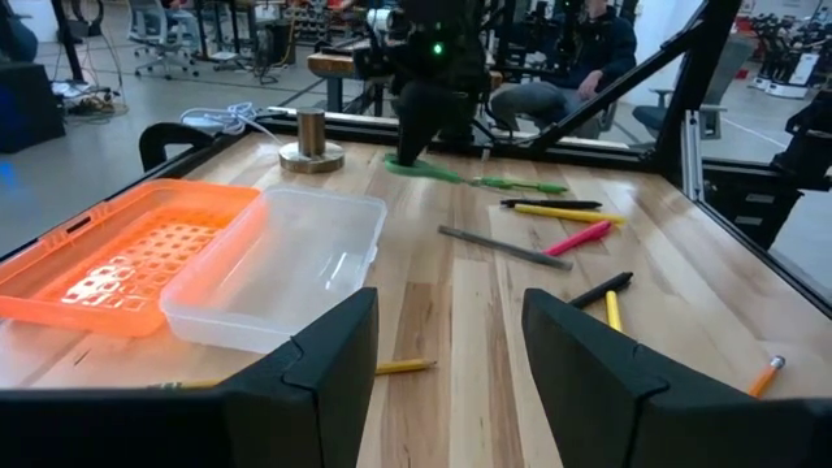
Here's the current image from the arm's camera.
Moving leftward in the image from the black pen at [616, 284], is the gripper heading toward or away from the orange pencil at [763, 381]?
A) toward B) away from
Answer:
B
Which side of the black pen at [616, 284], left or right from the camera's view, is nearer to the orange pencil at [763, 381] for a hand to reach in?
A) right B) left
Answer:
A
